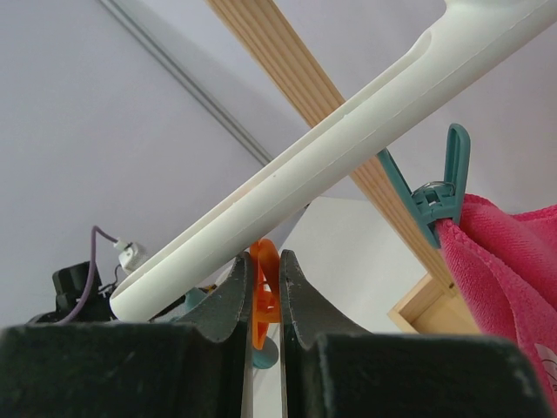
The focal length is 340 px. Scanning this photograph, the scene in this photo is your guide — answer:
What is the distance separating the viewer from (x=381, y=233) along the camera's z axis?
0.760 metres

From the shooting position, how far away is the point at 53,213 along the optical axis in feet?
2.433

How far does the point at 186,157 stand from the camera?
879 mm

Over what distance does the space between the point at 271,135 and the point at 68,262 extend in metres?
0.566

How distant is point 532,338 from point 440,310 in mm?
471

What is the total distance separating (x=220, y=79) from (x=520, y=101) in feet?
1.913

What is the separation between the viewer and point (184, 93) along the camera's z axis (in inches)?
33.58

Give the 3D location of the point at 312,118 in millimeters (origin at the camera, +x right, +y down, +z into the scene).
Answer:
(27, -75, 274)

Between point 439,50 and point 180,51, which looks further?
point 180,51

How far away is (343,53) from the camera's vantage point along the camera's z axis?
0.505m

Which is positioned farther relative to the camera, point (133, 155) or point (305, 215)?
point (305, 215)

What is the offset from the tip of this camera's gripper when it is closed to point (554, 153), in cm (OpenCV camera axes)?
(36.7, -9.6, 29.4)

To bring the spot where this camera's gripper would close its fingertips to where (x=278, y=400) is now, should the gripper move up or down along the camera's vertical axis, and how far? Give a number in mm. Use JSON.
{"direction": "down", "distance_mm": 346}

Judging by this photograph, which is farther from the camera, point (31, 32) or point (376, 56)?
point (31, 32)

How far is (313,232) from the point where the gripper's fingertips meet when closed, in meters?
0.785

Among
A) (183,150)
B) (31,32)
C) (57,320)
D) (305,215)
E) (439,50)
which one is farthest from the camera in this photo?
(305,215)

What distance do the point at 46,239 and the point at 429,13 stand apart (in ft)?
2.691

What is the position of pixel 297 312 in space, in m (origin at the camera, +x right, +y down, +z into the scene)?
(0.005, 0.025, 0.084)

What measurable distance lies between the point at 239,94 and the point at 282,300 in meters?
0.749

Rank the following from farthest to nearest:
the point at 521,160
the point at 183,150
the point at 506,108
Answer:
the point at 183,150, the point at 521,160, the point at 506,108

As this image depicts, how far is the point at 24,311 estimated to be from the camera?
0.737m

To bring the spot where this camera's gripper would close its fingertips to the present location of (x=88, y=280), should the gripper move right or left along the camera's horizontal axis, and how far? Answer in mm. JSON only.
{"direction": "left", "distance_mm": 333}

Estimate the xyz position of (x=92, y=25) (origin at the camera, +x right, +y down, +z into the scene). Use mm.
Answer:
(-404, -404, 732)

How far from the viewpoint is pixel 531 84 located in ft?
1.267

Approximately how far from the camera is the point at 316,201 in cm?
101.8

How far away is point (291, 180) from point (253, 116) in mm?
753

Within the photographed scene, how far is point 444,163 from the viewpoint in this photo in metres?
0.586
